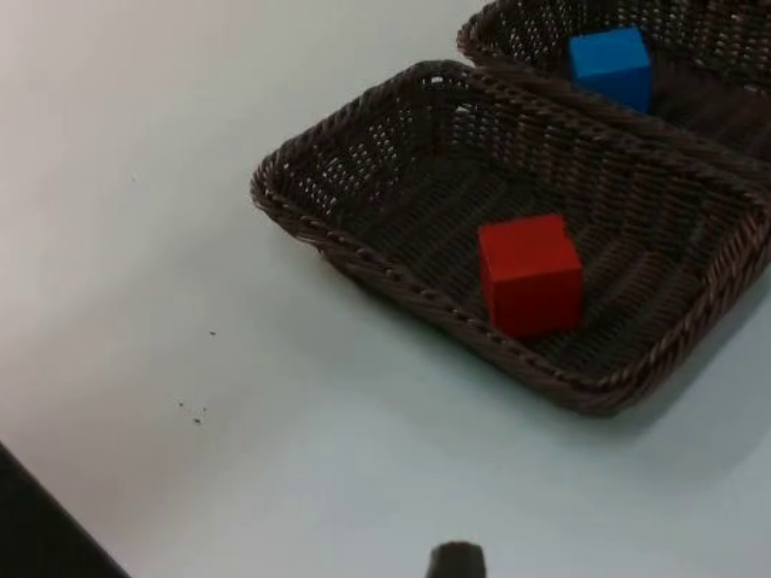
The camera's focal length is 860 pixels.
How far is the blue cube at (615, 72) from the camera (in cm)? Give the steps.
True size ≈ 5.3 cm
Opposite edges: (572, 77), (650, 68)
Size in the image = √((650 - 572)² + (77 - 68)²) = 79 px
Depth = focal length × true size / size in the image = 860 × 5.3 / 79 = 57.7 cm
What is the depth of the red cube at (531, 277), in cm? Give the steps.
True size ≈ 6.9 cm
Opposite edges: (522, 218), (541, 335)
Size in the image = √((541 - 522)² + (335 - 218)²) = 119 px
Depth = focal length × true size / size in the image = 860 × 6.9 / 119 = 49.9 cm
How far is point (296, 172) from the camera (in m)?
0.566
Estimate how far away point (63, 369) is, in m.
0.531
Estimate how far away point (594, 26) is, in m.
0.720
